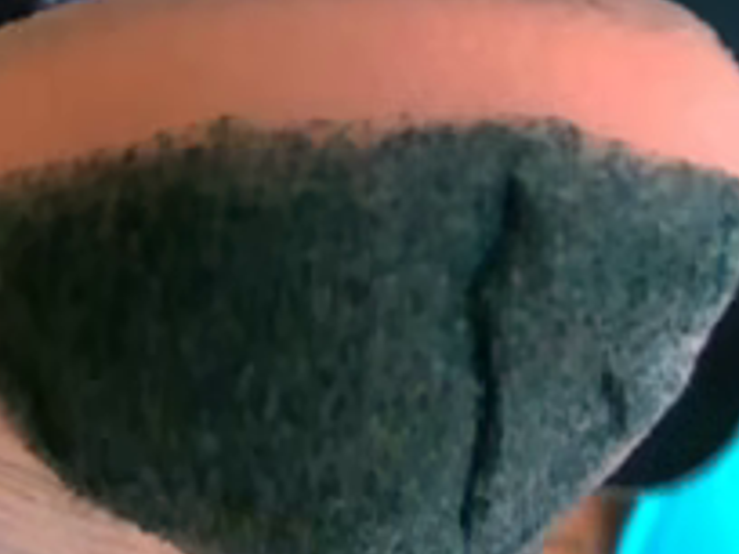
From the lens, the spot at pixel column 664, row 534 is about 0.295 m away.
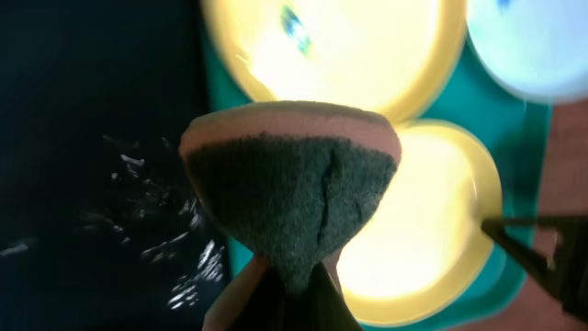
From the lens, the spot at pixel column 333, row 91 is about 0.234 m away.
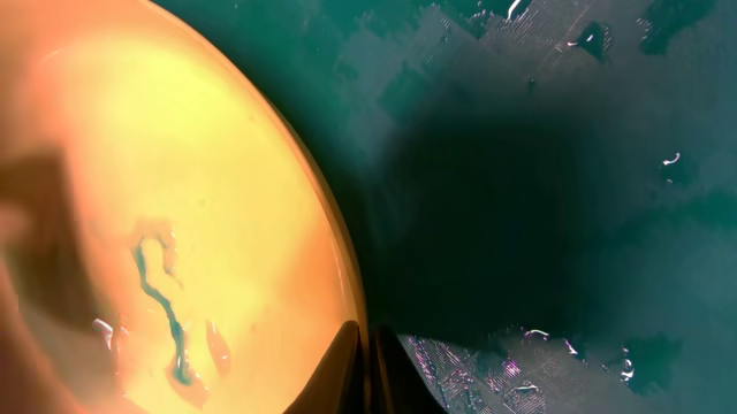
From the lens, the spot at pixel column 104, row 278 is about 0.134 m away.
